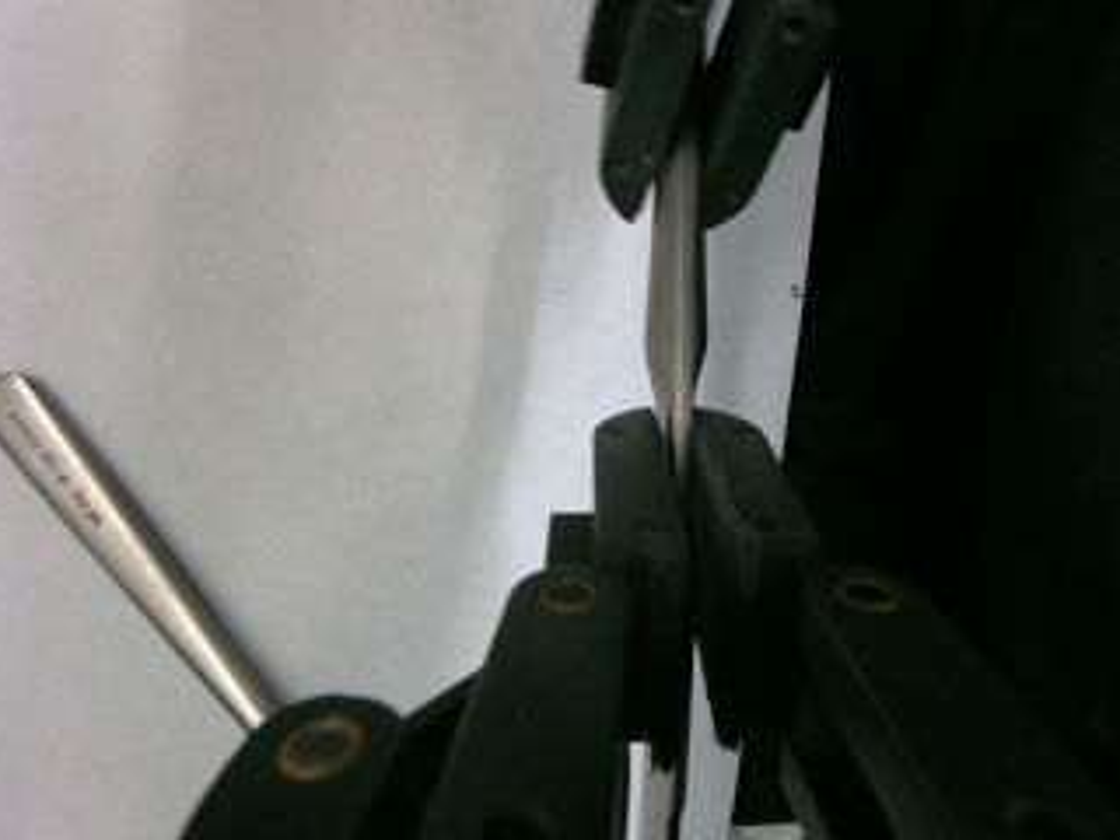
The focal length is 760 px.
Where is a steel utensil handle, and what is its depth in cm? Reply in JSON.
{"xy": [33, 432], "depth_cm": 15.9}
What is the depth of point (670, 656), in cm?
7.8
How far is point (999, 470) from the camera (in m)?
0.198
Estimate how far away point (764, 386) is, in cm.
16.8
